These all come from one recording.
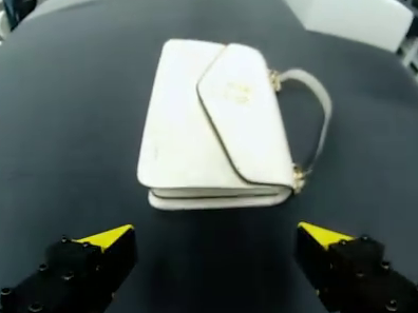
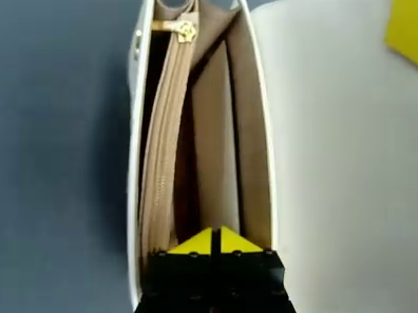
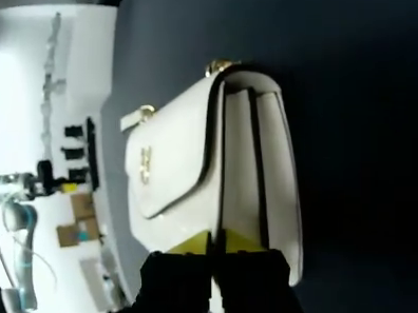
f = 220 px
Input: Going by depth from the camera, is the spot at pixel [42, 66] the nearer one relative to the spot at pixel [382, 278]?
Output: nope
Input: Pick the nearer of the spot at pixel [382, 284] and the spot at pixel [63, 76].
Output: the spot at pixel [382, 284]
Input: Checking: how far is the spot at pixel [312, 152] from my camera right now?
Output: ~0.12 metres
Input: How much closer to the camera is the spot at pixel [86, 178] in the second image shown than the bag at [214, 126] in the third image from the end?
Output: 0.03 metres
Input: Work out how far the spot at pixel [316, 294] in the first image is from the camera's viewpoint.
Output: ~0.17 metres
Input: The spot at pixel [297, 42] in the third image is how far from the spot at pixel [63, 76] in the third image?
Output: ~3.27 metres
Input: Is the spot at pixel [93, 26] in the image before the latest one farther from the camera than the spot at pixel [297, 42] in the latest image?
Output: yep
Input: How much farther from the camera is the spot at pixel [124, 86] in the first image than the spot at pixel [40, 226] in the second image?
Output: 0.16 metres
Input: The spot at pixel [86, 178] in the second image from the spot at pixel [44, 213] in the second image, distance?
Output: ~0.05 metres
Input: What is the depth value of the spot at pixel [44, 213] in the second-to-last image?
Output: ~0.14 metres
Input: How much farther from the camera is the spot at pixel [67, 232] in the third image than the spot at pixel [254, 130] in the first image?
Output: 2.09 metres
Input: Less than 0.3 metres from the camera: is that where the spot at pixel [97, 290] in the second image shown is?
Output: yep
